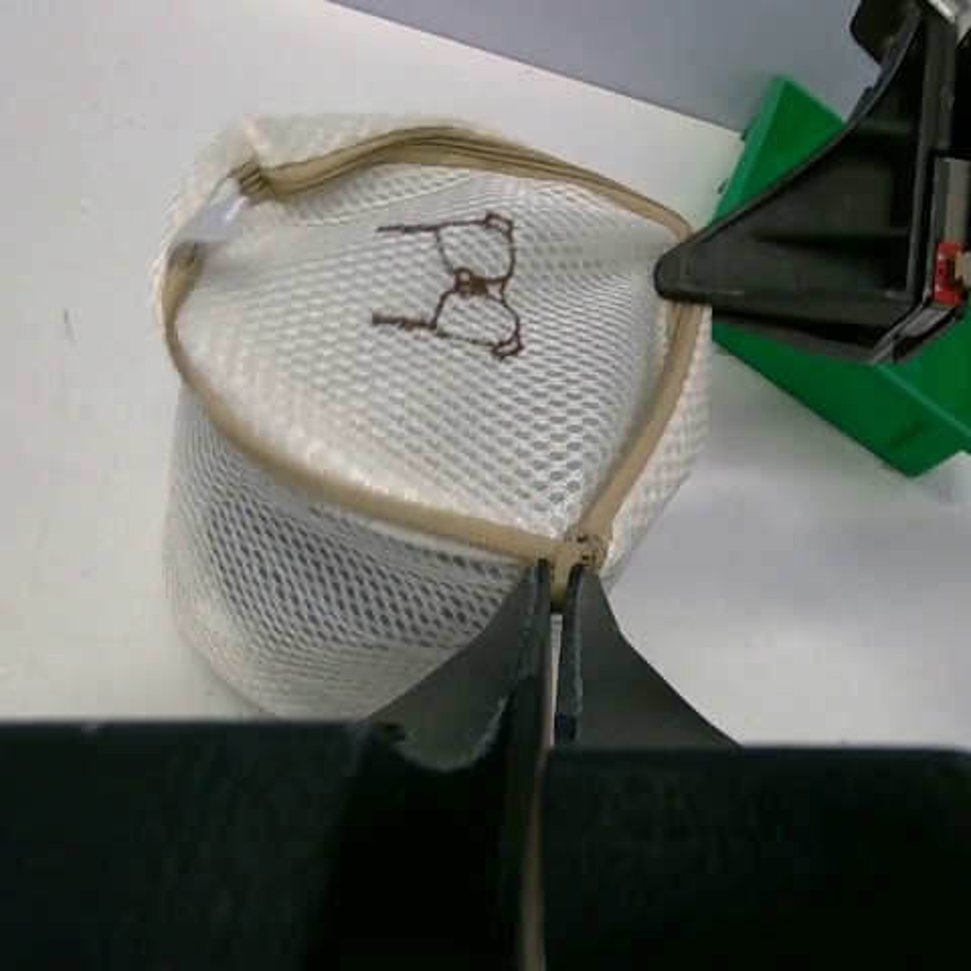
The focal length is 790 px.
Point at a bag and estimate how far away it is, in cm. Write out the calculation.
Pixel: (444, 385)
Endpoints: (179, 417), (704, 417)
Apparent size = 704 − 179 = 525 px
Real size ≈ 12.9 cm
Distance = focal length × real size / apparent size = 790 × 12.9 / 525 = 19.4 cm
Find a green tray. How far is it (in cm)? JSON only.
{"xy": [925, 409], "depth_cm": 52.5}
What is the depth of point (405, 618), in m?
0.177
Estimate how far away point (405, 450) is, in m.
0.173
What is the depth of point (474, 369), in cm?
19.2
